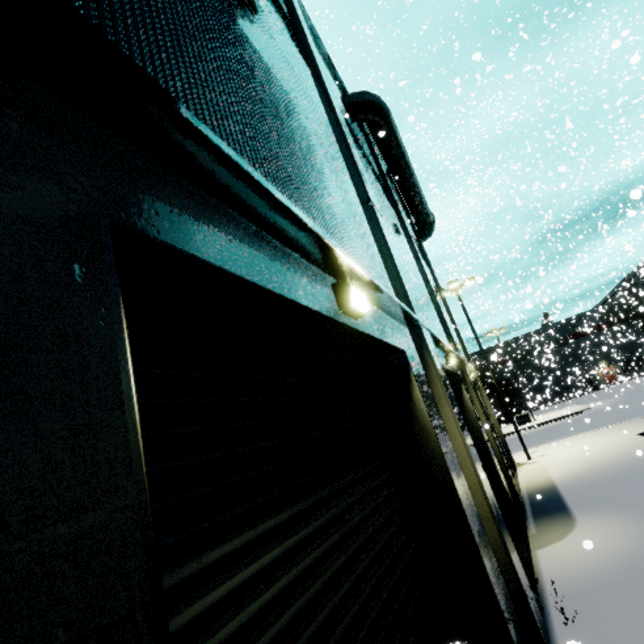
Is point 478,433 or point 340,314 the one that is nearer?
point 340,314

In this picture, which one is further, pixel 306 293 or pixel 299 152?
pixel 299 152

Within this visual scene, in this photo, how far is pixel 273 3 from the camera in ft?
28.1

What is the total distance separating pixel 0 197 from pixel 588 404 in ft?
169

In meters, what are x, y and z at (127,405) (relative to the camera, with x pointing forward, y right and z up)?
(1.30, -0.57, -0.24)

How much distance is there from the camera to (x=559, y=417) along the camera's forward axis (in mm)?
37509

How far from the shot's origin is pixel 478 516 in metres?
6.12

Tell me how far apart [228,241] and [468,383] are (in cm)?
1319

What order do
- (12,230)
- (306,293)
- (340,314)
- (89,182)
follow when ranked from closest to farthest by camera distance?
(12,230), (89,182), (306,293), (340,314)

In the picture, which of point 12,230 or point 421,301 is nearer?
point 12,230

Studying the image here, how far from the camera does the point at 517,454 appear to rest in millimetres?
24462

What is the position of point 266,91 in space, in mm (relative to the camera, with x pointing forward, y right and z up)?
(4436, -588, 2523)

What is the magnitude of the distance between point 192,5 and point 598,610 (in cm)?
928

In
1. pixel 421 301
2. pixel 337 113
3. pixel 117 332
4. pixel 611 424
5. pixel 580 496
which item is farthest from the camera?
pixel 611 424

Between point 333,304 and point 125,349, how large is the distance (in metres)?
2.39

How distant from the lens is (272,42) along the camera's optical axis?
5.90m

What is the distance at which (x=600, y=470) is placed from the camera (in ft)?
47.8

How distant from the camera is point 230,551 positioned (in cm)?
195

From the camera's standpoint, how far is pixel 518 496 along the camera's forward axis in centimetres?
1302

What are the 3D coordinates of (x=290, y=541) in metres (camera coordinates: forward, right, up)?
(2.39, -0.16, -1.18)

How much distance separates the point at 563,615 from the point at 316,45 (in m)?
15.0

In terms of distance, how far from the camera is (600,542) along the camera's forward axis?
885 centimetres

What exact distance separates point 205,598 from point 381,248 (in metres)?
6.39
